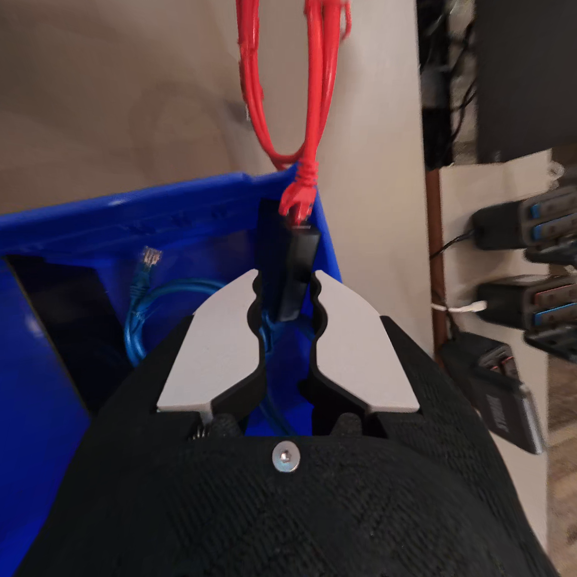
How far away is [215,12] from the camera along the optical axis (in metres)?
0.20

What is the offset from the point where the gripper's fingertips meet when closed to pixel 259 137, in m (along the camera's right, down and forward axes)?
(-0.019, -0.096, 0.022)

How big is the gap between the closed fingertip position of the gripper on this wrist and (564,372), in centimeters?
207.7

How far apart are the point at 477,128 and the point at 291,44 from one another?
23.5 cm

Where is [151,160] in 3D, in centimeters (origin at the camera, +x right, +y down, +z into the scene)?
(-11.2, -10.4, 19.7)

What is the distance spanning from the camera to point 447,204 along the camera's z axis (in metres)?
0.27

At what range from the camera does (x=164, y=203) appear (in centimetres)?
12.0

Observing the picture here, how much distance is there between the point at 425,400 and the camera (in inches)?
2.54

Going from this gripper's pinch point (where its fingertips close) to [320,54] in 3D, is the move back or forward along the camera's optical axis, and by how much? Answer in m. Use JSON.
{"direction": "back", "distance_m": 0.055}

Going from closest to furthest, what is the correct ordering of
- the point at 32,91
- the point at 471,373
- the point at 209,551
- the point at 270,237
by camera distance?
the point at 209,551 → the point at 270,237 → the point at 32,91 → the point at 471,373

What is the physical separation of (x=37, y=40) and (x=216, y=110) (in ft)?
0.41

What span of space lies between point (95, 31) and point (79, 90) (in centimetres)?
4.5

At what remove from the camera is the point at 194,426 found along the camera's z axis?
0.196 ft

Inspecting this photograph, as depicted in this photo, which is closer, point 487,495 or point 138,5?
point 487,495

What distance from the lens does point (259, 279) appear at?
0.397ft

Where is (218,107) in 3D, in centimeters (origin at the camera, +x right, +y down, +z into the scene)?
(-5.9, -15.3, 20.5)

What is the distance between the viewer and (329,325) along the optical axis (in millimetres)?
90

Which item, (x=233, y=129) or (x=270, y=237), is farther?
(x=233, y=129)

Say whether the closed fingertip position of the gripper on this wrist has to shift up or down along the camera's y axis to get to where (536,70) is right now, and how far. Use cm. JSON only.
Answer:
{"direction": "up", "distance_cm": 21.2}

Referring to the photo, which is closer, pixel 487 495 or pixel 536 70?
pixel 487 495

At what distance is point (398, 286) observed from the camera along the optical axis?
0.862 feet

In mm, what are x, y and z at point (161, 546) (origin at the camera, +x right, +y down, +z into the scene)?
(-20, 42, 39)

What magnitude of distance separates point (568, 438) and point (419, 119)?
87.97 inches

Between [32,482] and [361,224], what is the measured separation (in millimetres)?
362

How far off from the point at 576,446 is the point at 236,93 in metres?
2.48

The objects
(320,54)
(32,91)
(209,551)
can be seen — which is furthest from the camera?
(32,91)

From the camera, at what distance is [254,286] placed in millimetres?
113
